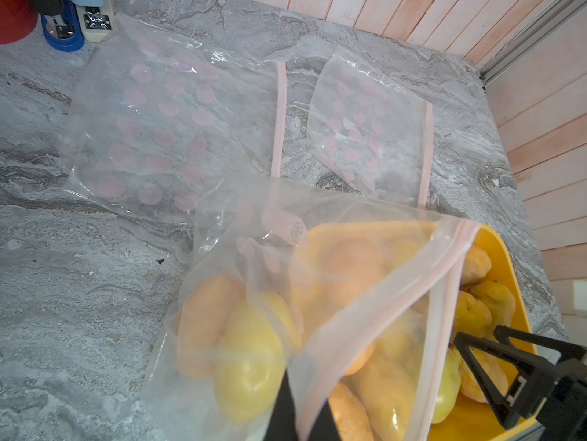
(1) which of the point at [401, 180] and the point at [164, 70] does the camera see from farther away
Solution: Of the point at [401, 180] and the point at [164, 70], the one with the larger depth is the point at [401, 180].
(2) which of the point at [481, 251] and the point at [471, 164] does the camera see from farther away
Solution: Of the point at [481, 251] and the point at [471, 164], the one with the larger depth is the point at [471, 164].
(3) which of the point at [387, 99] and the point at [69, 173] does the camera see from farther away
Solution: Of the point at [387, 99] and the point at [69, 173], the one with the larger depth is the point at [387, 99].
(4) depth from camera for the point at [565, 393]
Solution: From the viewpoint of this photo, the point at [565, 393] is 7.3 inches away.
